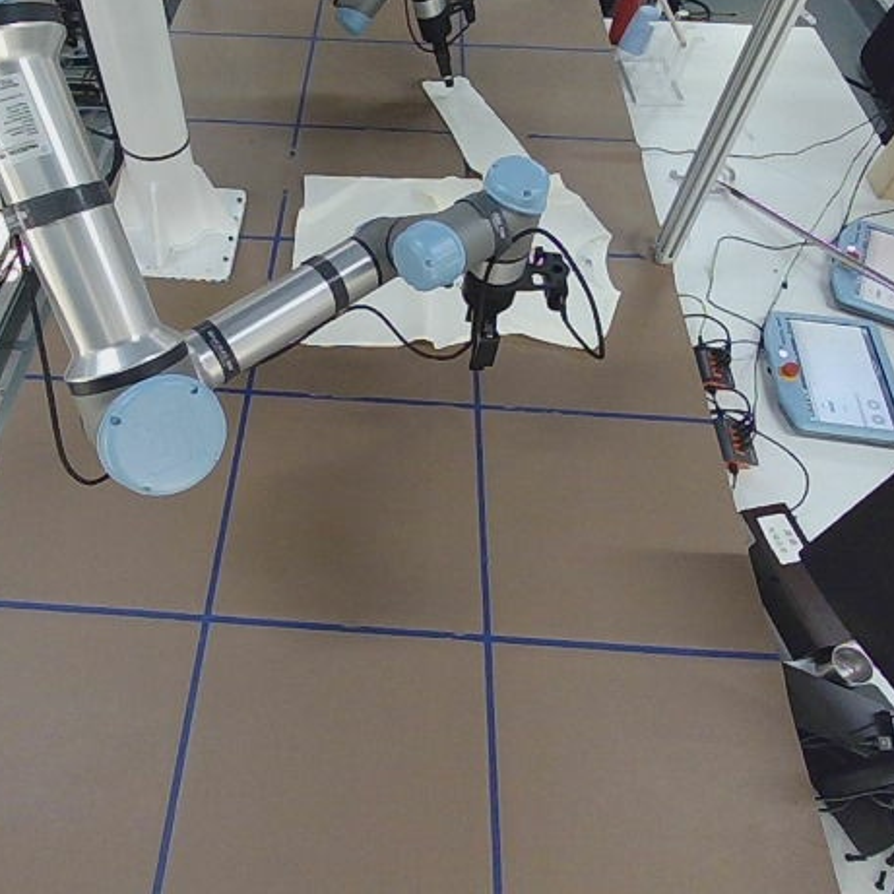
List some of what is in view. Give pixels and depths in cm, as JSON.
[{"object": "white long-sleeve printed shirt", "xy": [330, 214], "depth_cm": 151.2}, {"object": "silver reacher grabber tool", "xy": [836, 251], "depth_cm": 158.1}, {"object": "small relay circuit board", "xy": [714, 363], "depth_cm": 137.3}, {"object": "black power adapter box", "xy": [799, 602], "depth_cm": 107.6}, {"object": "clear acrylic rack", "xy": [650, 57], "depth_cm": 195.3}]
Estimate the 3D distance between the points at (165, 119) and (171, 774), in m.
1.011
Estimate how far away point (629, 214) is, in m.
1.530
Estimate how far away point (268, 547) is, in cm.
108.6
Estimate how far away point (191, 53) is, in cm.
189.9
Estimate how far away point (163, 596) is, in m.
1.039
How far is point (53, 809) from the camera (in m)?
0.884
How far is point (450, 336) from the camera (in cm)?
132.1
